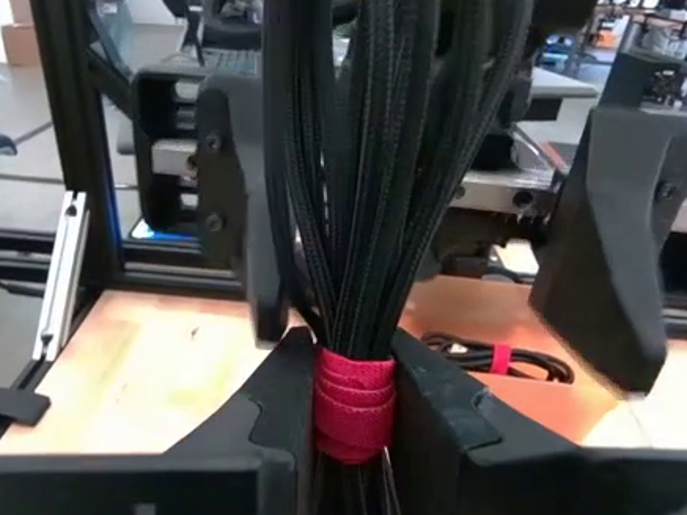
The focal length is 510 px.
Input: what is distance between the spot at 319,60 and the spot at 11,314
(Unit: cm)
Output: 189.8
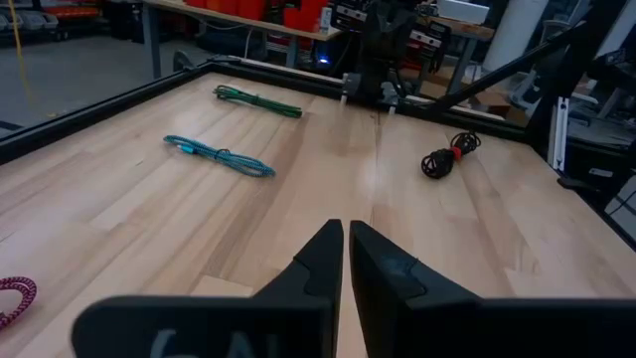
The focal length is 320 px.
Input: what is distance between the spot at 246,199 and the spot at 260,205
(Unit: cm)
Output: 1.8
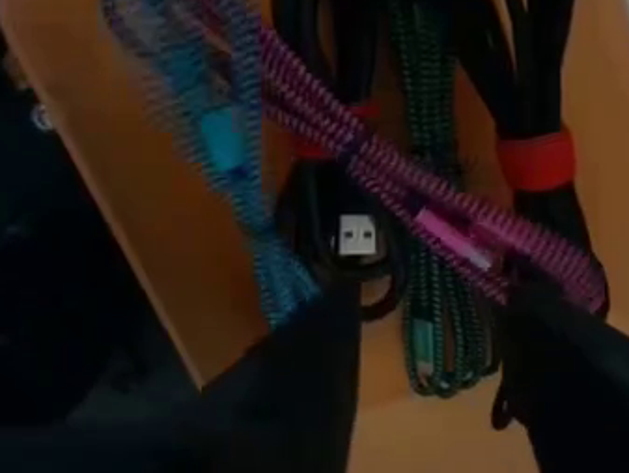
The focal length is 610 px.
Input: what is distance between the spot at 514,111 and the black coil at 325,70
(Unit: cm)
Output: 5.3
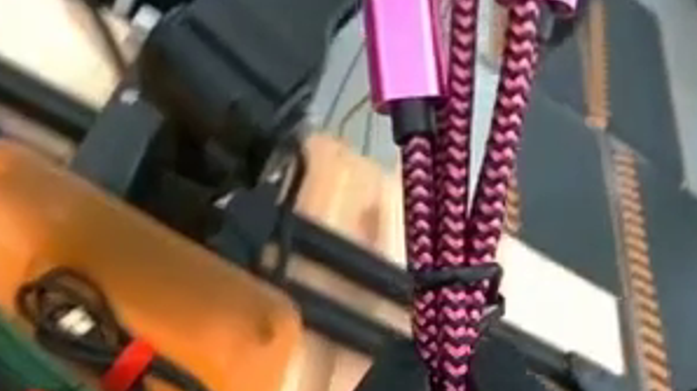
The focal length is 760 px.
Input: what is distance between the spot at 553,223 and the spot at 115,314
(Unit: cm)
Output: 202.1
